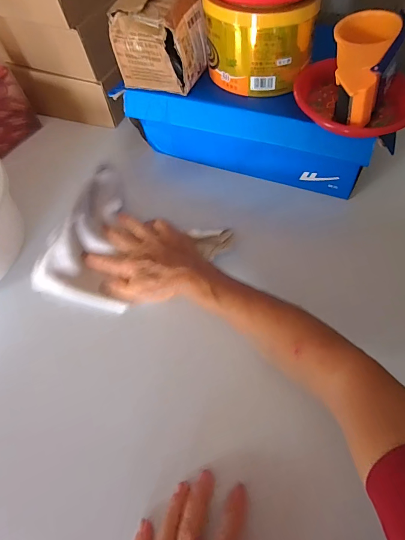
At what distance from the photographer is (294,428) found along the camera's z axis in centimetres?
34.4

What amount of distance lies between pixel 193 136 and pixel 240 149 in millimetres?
77

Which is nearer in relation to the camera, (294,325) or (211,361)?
(294,325)

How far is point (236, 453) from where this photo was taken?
36.2 cm

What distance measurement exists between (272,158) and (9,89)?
410 millimetres

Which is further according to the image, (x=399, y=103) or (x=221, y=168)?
(x=221, y=168)

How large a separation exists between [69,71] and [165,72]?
21.5cm

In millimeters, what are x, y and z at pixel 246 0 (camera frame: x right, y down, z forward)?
(49, -291, 343)

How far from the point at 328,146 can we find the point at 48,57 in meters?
0.438

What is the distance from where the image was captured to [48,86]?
56.9 cm

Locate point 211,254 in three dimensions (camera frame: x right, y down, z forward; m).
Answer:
(0.016, -0.023, 0.444)

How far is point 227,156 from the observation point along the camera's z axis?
1.700 ft

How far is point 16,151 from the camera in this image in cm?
57.2

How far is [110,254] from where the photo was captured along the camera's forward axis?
0.456 meters

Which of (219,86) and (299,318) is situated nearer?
(299,318)

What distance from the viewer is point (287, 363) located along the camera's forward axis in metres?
0.319

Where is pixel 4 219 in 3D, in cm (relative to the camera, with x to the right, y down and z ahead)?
(-22.6, -6.3, 44.1)

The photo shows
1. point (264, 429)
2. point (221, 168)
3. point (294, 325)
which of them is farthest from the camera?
point (221, 168)

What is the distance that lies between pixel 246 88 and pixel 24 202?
342 mm

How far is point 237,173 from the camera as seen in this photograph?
525 millimetres

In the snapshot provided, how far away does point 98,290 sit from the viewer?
0.444 metres

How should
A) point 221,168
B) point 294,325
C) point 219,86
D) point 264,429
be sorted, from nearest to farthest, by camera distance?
point 294,325 < point 264,429 < point 219,86 < point 221,168

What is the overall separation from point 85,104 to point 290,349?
1.651 feet
